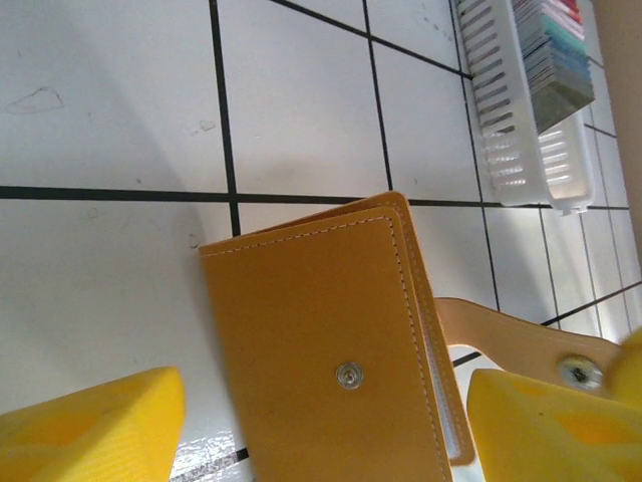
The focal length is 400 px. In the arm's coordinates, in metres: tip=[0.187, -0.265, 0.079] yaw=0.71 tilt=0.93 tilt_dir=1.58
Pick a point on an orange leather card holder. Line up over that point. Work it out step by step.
Orange leather card holder: at (317, 293)
Going straight down, the gripper lands at: (202, 364)
Gap right in the image ≈ 0.020 m
Gap up in the image ≈ 0.025 m
Image right, in the arm's axes = (cos(yaw), sin(yaw)) = (cos(0.71), sin(0.71)) = (0.758, 0.652)
Image up, in the arm's axes = (-sin(yaw), cos(yaw)) = (-0.652, 0.758)
Move = gap right × image right + gap up × image up = 0.020 × (0.758, 0.652) + 0.025 × (-0.652, 0.758) = (-0.001, 0.032) m
Goal = tip + move = (0.187, -0.265) + (-0.001, 0.032) = (0.186, -0.233) m
Distance to move = √((-0.001)² + 0.032²) = 0.032 m
Already lined up (within 0.02 m)? 0.032 ≥ 0.02, so no
